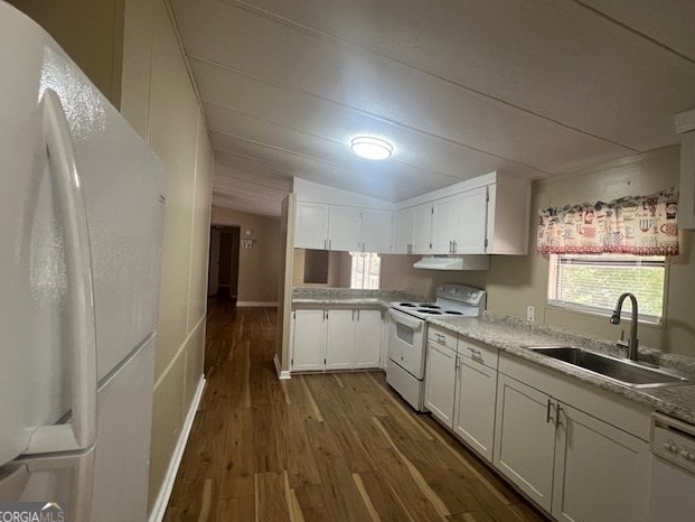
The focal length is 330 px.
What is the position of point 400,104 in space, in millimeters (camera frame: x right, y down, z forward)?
(302, -897, 1887)

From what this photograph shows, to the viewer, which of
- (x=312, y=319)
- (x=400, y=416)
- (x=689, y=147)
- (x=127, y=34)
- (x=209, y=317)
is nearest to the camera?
(x=127, y=34)

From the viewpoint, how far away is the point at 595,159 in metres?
2.19

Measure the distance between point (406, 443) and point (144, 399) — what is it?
225cm

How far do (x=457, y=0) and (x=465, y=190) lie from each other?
1.99 meters

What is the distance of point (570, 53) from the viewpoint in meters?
1.30

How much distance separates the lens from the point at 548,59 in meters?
1.36

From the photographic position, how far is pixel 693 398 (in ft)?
4.56

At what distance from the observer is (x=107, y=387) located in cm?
59

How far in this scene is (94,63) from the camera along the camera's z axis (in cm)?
103

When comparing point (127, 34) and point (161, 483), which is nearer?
point (127, 34)

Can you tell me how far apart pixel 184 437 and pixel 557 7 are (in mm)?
3097

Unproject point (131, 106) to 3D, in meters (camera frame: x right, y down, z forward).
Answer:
(-0.75, -0.54, 1.13)

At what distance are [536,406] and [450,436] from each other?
1054 millimetres

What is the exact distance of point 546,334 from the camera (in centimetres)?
253

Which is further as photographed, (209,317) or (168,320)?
(209,317)

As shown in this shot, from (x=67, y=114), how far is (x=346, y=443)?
2676mm

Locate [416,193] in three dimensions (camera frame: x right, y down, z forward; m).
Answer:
(0.79, -0.77, 3.74)

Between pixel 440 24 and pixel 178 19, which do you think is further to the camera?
pixel 178 19

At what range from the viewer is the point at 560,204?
8.34ft

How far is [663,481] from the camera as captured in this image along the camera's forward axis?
4.27 feet

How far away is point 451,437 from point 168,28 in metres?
3.27

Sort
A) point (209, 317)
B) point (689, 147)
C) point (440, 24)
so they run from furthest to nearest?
1. point (209, 317)
2. point (689, 147)
3. point (440, 24)
